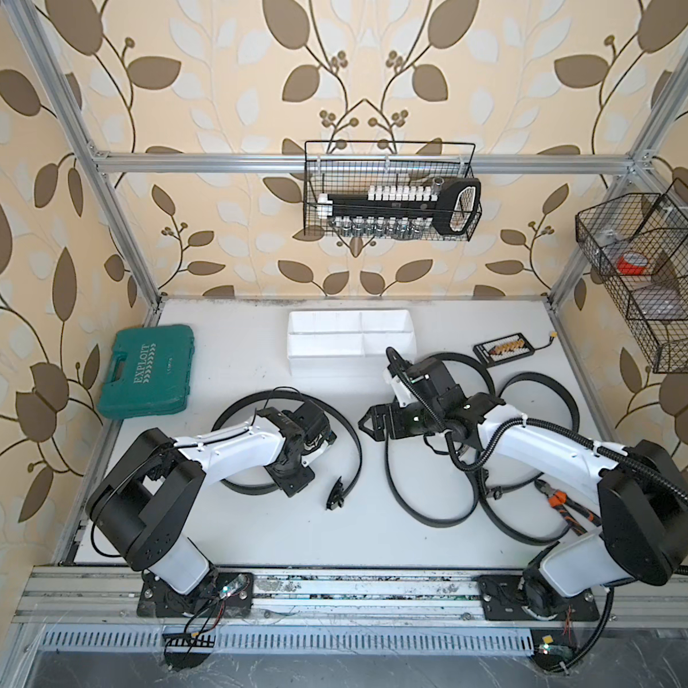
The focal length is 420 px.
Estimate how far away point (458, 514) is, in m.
0.845
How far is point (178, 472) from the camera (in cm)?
45.9
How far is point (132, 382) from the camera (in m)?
0.993
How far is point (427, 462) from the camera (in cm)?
91.4
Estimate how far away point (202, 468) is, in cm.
48.7
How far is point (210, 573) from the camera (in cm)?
65.6
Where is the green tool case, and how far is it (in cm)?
(151, 368), 100.9 cm
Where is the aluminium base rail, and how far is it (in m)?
(100, 597), 0.768 m
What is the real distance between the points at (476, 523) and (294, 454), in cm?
42.6
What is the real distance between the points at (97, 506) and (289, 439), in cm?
26.6
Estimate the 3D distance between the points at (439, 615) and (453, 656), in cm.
6.0
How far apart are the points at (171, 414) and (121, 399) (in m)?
0.122
